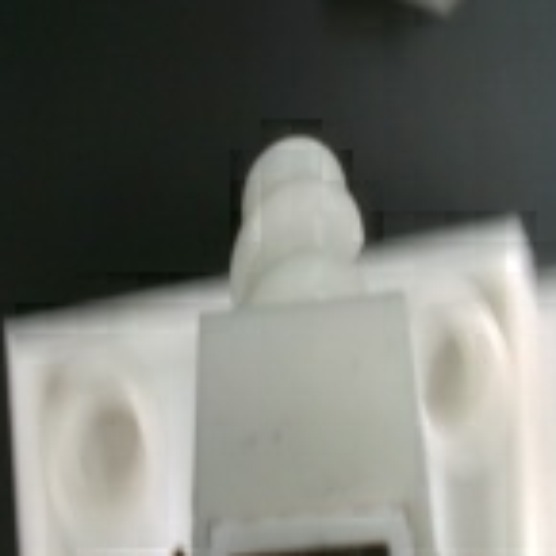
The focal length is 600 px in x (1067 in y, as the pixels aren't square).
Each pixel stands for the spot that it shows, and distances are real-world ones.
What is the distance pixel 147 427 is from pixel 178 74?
6.8cm

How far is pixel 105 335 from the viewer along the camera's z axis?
19.9cm

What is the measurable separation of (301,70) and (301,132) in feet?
0.040

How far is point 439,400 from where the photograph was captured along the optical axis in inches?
8.13

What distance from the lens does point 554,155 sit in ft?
0.728

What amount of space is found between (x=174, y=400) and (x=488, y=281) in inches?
4.33

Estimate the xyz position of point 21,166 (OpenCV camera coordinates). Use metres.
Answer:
(-0.086, -0.021, 0.201)

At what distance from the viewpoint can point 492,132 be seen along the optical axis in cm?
22.0

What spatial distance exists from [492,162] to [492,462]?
6.0cm

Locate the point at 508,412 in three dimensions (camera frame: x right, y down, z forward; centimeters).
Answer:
(7.8, 2.6, 20.8)

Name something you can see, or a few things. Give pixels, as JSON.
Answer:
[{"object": "leg", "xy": [301, 412]}]

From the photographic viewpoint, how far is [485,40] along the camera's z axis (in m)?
0.221

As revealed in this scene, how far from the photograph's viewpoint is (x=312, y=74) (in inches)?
8.40

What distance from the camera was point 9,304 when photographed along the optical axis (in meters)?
0.200

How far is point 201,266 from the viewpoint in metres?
0.207
